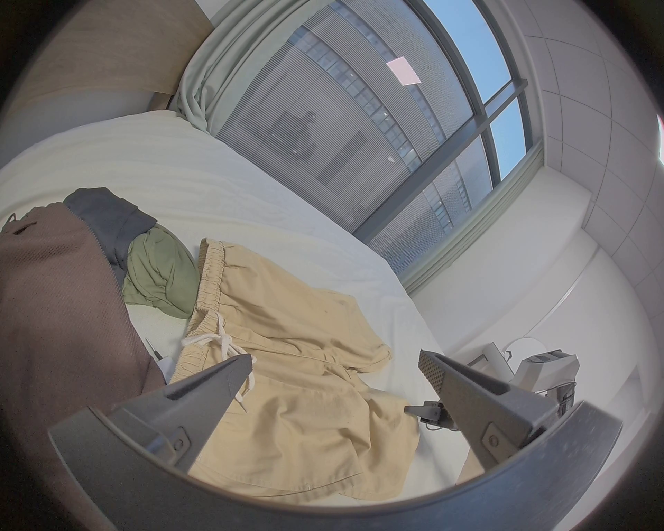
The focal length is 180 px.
> I want to know how far the spot at pixel (492, 213) is from the camera. No need to be exact.
Around 149 centimeters.
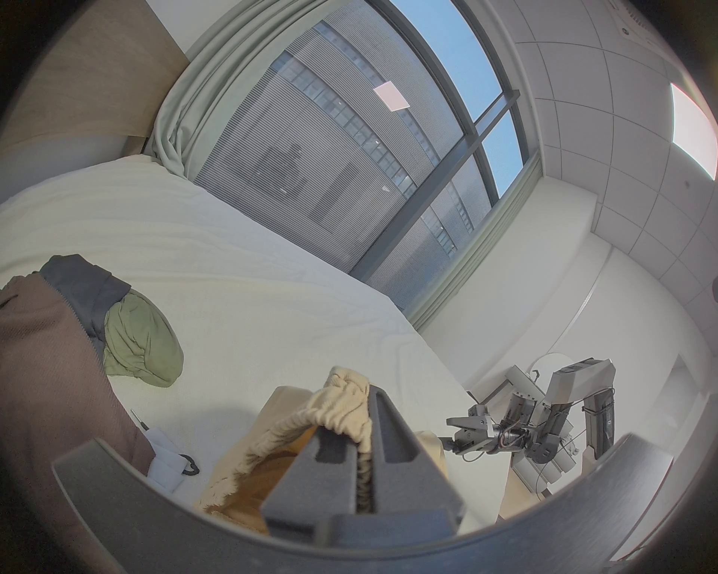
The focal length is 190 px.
> I want to know how far the spot at pixel (264, 131) is from the camera. No need to be exact.
Around 80 centimeters.
